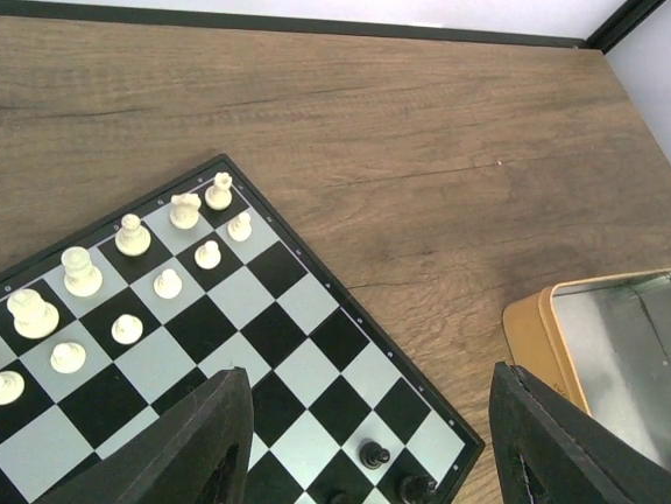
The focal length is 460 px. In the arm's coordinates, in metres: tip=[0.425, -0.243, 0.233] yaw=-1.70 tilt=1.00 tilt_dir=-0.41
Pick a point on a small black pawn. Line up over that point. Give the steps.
Small black pawn: pixel (373, 454)
Going straight down, the gripper lands at: (228, 449)
Error right in the picture ~ 0.085 m
Error up in the picture ~ -0.002 m
Picture right, in the arm's axes = (cos(yaw), sin(yaw)) = (cos(-1.70), sin(-1.70)) = (-0.129, -0.992)
Picture up, in the arm's axes = (-sin(yaw), cos(yaw)) = (0.992, -0.129)
Move = error right * picture right + error up * picture up = 0.085 * (-0.129, -0.992) + (-0.002) * (0.992, -0.129) = (-0.013, -0.084) m
Goal = tip + move = (0.425, -0.243) + (-0.013, -0.084) = (0.412, -0.327) m
Distance to move = sqrt((-0.013)**2 + (-0.084)**2) = 0.085 m
Lined up before moving (within 0.02 m)? 0.085 >= 0.02, so no
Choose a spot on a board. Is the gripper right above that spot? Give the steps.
Board: pixel (334, 384)
Going straight down, the gripper lands at: (228, 449)
Error right in the picture ~ 0.060 m
Error up in the picture ~ 0.039 m
Picture right, in the arm's axes = (cos(yaw), sin(yaw)) = (cos(-1.70), sin(-1.70)) = (-0.129, -0.992)
Picture up, in the arm's axes = (-sin(yaw), cos(yaw)) = (0.992, -0.129)
Move = error right * picture right + error up * picture up = 0.060 * (-0.129, -0.992) + 0.039 * (0.992, -0.129) = (0.031, -0.065) m
Goal = tip + move = (0.425, -0.243) + (0.031, -0.065) = (0.456, -0.308) m
Distance to move = sqrt(0.031**2 + (-0.065)**2) = 0.072 m
Lined up (within 0.02 m)? 0.072 >= 0.02, so no
